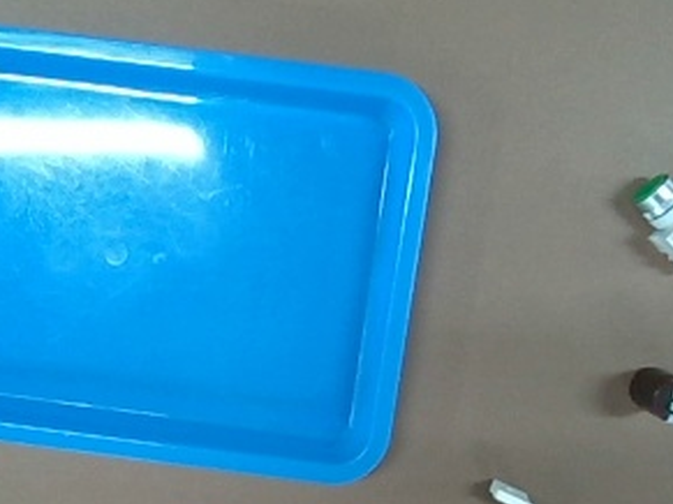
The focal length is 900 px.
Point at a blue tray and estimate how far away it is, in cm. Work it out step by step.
Position in the image: (158, 241)
Edge pixels: (129, 457), (180, 49)
Apparent size = √((180 - 129)² + (457 - 49)²) = 411 px
Actual size ≈ 26.2 cm
Distance = focal length × actual size / apparent size = 900 × 26.2 / 411 = 57.4 cm
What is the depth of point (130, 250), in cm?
59.8
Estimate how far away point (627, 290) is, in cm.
59.3
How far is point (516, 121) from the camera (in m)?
0.58
